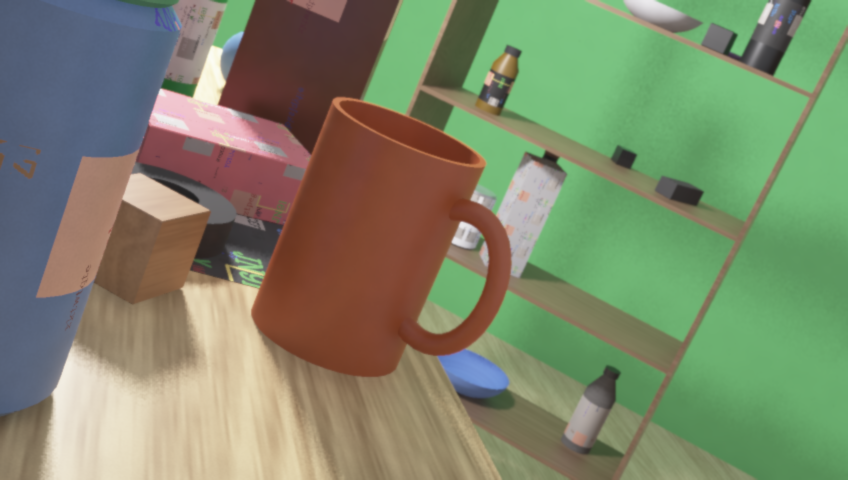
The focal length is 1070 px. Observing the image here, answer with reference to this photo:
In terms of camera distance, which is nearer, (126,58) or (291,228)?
(126,58)

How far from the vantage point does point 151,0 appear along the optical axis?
11.66 inches

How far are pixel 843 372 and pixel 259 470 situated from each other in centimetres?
275.6

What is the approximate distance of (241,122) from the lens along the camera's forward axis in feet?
2.121

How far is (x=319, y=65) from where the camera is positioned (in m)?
0.684

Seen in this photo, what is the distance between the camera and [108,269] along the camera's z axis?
44.3cm

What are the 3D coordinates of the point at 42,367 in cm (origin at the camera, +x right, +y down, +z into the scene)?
(-11.8, 3.9, 32.8)

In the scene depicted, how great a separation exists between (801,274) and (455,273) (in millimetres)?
983

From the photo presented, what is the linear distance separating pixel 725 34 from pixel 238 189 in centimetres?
131.5

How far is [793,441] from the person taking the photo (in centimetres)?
290.9

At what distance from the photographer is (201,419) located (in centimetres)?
37.9

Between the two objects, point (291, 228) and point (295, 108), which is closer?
point (291, 228)

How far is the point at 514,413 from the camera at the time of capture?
2007mm

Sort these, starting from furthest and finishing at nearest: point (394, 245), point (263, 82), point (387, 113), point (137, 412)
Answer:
point (263, 82) > point (387, 113) > point (394, 245) > point (137, 412)

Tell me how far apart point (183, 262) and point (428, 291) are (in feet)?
0.356

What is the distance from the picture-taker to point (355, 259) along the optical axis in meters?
0.446

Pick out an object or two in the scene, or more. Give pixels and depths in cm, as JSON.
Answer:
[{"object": "mug", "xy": [376, 244], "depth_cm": 44.4}, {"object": "box", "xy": [227, 154], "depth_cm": 58.6}]

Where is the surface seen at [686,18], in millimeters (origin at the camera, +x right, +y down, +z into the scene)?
(432, -365, 1753)
